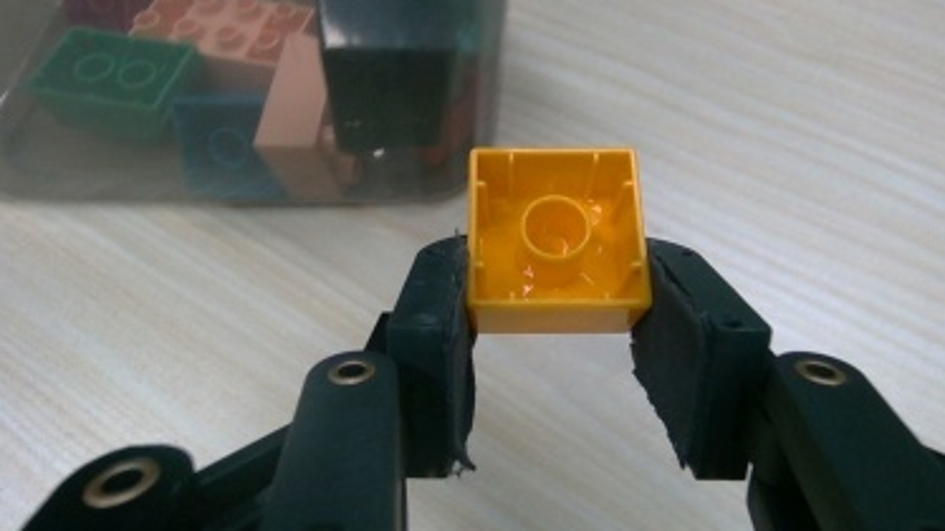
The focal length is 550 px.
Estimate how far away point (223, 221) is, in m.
0.197
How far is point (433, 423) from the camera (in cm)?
7.4
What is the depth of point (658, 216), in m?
0.199
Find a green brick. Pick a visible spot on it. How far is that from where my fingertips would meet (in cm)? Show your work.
Where the fingertips would meet: pixel (550, 277), depth ≈ 11.2 cm
Green brick: pixel (112, 77), depth ≈ 19.2 cm
Ahead = object depth − fingertip depth = 19.2 − 11.2 = 8.0 cm
Right of the fingertips ≈ -14.8 cm
Down from the fingertips ≈ -6.6 cm
Straight-line distance = √(ahead² + right² + down²) = √(8.0² + (-14.8)² + (-6.6)²) = 18.1 cm
